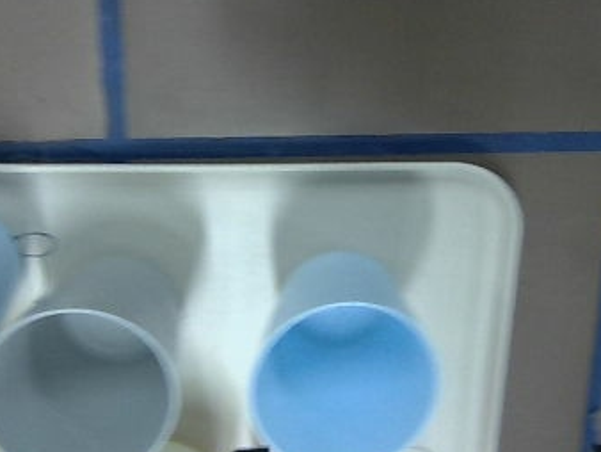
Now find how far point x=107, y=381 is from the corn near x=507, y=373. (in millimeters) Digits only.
Not in frame.

Tell me the distance between the camera and point x=11, y=376. (in millimeters) Digits only.
366

Between point x=379, y=299 and point x=504, y=436, what's closest to the camera?
point x=379, y=299

Along the viewing direction, how far away is the grey cup? (in millimeters) Digits only.
385

Find a cream tray. Give the pixel, then the depth in millimeters.
x=488, y=278, 431 mm

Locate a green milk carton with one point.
Green milk carton not visible.

What's the camera depth reading for the light-blue IKEA cup near x=345, y=363? (in millimeters) Digits only.
394

